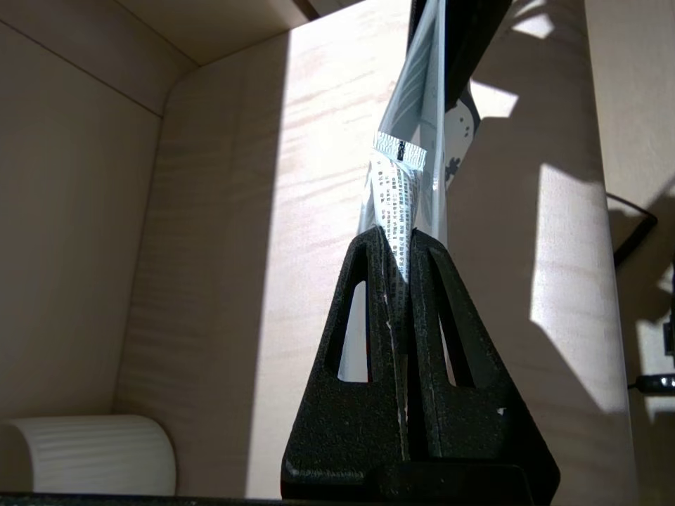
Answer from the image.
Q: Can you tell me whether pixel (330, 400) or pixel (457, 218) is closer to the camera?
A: Pixel (330, 400) is the nearer one.
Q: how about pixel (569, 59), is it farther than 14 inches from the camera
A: no
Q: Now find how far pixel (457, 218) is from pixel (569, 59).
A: Around 4.5 inches.
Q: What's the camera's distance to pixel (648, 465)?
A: Maybe 29.4 inches.
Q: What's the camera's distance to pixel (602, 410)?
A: 8.2 inches or so.
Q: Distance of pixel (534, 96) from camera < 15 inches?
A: yes
